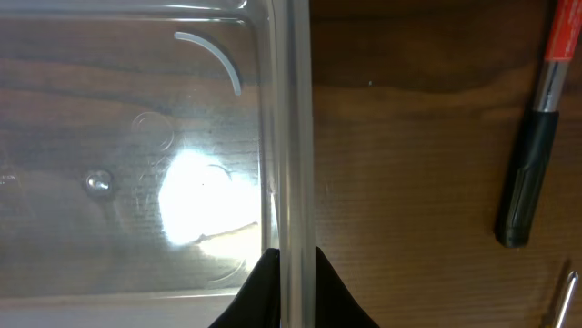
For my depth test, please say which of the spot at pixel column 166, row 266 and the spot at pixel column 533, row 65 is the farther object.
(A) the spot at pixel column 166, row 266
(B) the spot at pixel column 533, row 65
A

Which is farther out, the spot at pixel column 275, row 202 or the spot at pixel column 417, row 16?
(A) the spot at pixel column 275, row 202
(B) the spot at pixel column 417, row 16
A

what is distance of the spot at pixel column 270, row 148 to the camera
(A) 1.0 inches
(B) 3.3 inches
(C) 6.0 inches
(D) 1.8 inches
C

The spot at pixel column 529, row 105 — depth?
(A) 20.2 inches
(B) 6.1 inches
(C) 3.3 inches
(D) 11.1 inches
B

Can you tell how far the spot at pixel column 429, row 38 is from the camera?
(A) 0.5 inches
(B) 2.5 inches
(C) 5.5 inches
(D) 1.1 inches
C

